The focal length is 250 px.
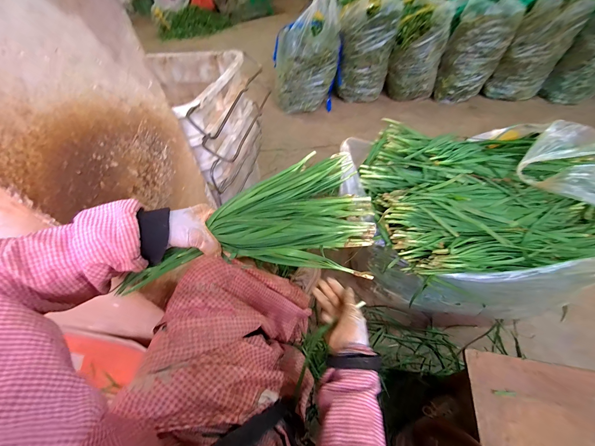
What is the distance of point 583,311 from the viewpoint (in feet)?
2.598

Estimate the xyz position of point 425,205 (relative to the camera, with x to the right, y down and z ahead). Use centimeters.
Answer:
(24.6, -3.4, 48.4)

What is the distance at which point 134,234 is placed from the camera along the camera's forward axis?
0.284 m

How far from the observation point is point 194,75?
938mm

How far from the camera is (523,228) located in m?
0.481

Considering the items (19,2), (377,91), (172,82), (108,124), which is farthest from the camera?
(377,91)

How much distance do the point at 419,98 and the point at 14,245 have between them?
72.81 inches

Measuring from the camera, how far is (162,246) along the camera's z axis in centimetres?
30.4

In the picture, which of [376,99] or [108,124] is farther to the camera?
[376,99]

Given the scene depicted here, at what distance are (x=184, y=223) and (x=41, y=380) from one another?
184mm

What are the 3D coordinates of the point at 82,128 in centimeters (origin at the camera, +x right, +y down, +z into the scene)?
(-32.5, -14.2, 38.1)

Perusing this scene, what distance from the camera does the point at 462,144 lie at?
1.952 feet

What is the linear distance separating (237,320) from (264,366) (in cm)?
11.8

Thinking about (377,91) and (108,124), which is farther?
(377,91)

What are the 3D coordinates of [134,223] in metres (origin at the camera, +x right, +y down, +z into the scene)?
(-0.185, 0.000, 0.287)

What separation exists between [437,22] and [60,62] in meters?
1.569

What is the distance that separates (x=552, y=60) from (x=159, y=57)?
182.0cm

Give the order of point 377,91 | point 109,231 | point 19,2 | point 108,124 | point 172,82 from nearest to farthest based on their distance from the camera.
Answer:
1. point 109,231
2. point 19,2
3. point 108,124
4. point 172,82
5. point 377,91

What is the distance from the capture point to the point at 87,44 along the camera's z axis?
0.389 metres

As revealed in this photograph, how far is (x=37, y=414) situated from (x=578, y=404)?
0.765 m

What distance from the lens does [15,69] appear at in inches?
11.78

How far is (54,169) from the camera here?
1.120 ft

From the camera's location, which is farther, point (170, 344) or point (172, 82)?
point (172, 82)
